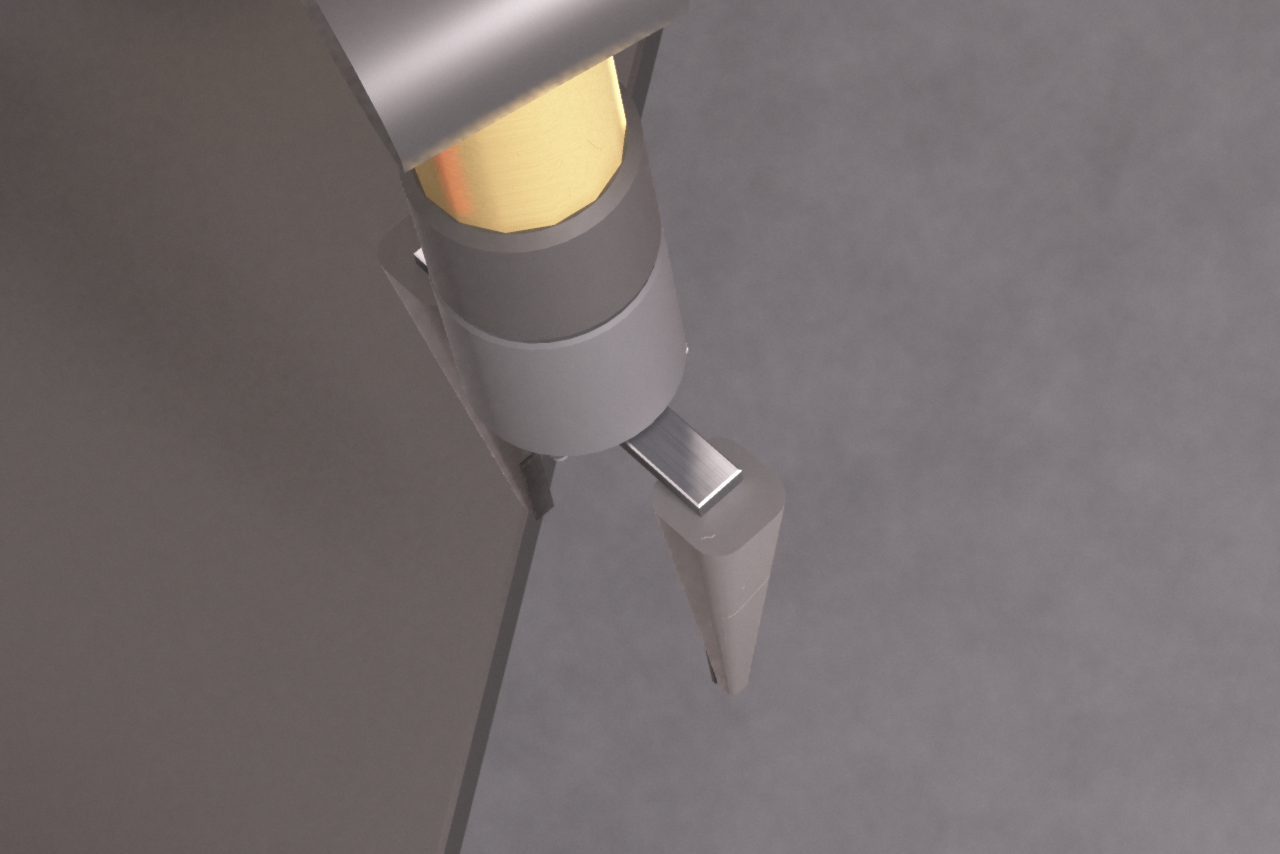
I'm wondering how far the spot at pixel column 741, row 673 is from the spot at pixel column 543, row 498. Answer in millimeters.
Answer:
85 mm
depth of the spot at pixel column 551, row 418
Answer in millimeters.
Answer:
917 mm
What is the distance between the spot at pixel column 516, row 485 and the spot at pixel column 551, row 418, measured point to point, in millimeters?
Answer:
146 mm
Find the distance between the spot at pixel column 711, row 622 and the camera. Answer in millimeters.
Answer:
980 mm
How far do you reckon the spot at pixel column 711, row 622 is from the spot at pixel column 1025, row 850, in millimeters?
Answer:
844 mm
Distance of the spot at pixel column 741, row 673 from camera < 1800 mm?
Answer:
yes
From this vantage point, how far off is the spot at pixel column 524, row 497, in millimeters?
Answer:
1067 mm
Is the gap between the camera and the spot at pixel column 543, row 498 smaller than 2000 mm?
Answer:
yes
